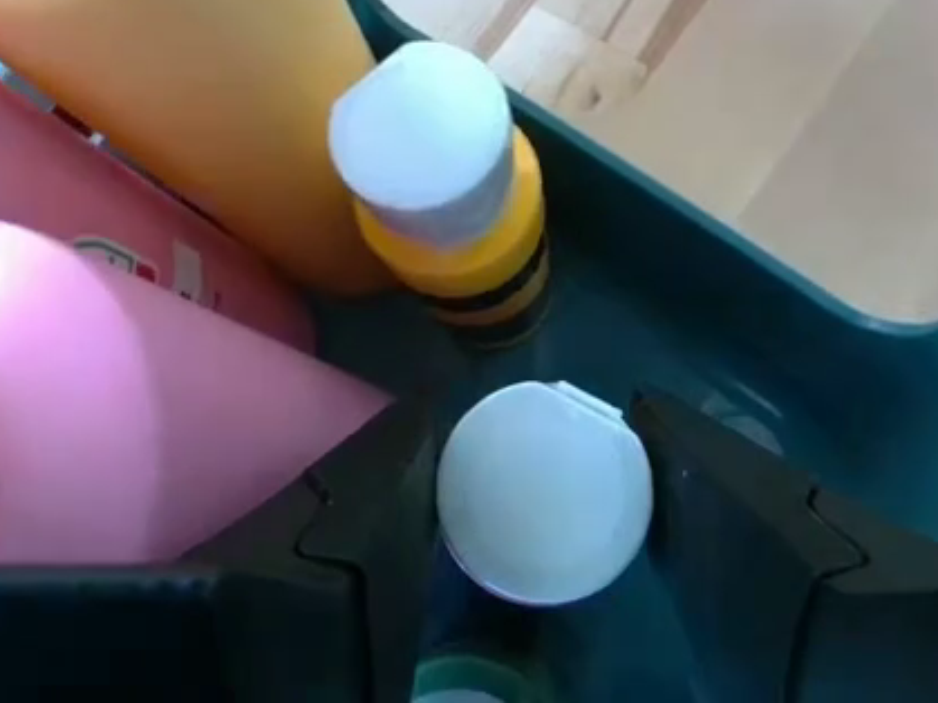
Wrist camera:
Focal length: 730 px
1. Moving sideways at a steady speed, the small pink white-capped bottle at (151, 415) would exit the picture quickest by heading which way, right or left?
left
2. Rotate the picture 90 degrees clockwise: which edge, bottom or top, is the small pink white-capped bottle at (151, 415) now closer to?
top
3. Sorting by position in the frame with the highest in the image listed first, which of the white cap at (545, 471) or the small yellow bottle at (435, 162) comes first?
the small yellow bottle
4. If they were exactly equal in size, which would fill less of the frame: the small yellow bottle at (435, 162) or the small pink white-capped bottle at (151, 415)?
the small yellow bottle
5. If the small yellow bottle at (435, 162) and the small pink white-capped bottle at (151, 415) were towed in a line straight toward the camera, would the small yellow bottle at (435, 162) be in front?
no
